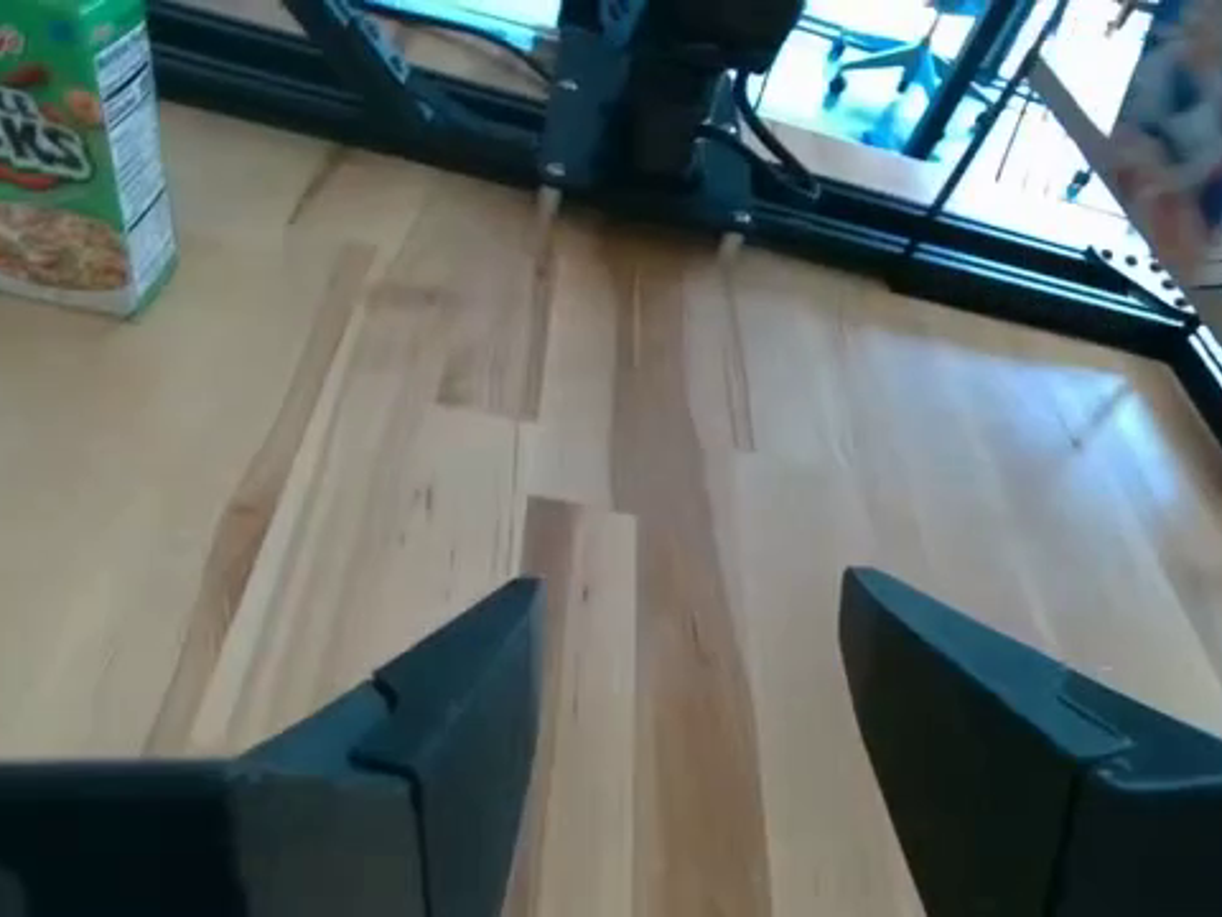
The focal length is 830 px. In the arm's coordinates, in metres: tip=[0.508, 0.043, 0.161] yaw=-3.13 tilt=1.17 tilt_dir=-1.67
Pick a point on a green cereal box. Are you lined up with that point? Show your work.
Green cereal box: at (11, 87)
Spot straight below the gripper: below the picture
Gap right in the picture ≈ -0.199 m
Gap up in the picture ≈ 0.203 m
Picture right, in the arm's axes = (cos(yaw), sin(yaw)) = (cos(-3.13), sin(-3.13)) = (-1.000, -0.012)
Picture up, in the arm's axes = (-sin(yaw), cos(yaw)) = (0.012, -1.000)
Move = gap right * picture right + gap up * picture up = -0.199 * (-1.000, -0.012) + 0.203 * (0.012, -1.000) = (0.201, -0.201) m
New position = tip + move = (0.508, 0.043) + (0.201, -0.201) = (0.709, -0.158) m
Distance to move = sqrt(0.201^2 + (-0.201)^2) = 0.284 m
Lined up (within 0.02 m)? 0.284 >= 0.02, so no
